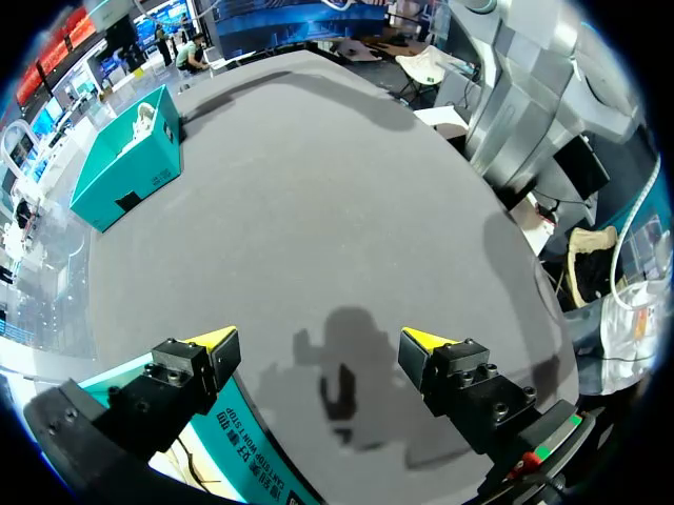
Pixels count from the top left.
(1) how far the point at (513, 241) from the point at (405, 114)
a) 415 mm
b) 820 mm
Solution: a)
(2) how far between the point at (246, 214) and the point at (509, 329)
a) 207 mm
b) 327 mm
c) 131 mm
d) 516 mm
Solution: d)
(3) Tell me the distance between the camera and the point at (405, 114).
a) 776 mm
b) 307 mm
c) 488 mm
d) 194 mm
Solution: c)
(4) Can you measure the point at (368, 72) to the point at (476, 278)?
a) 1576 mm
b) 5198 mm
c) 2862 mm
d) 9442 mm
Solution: c)
